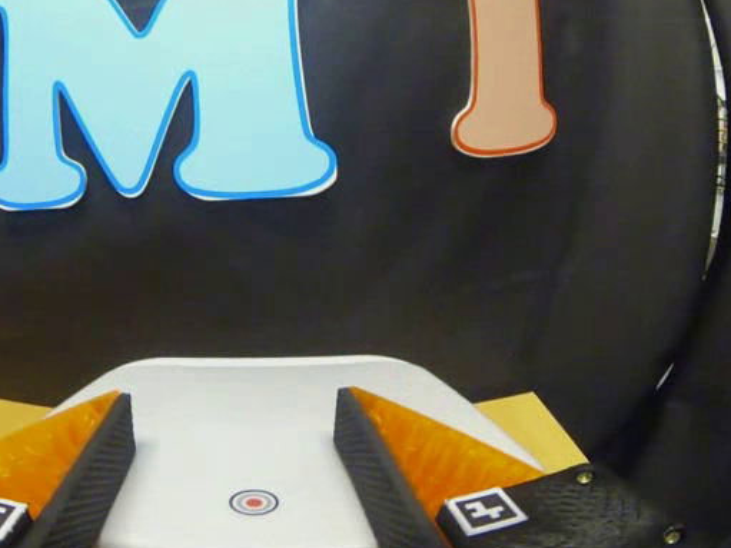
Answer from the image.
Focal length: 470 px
Prompt: Please tell me the depth of pixel [316, 169] as seen from the camera. Answer in centimetres. Round it.
Response: Roughly 38 cm from the viewpoint.

Prompt: So which is further, pixel [514, 414] or pixel [172, 0]?
Response: Pixel [514, 414] is deeper.

Prompt: Now find how far pixel [514, 414] is from pixel [560, 223]. Answer in centimetres. Round it.
Response: It's about 33 cm.

Prompt: What's the camera's distance to pixel [321, 126]? Answer in centimetres. Round it.
Response: About 38 cm.

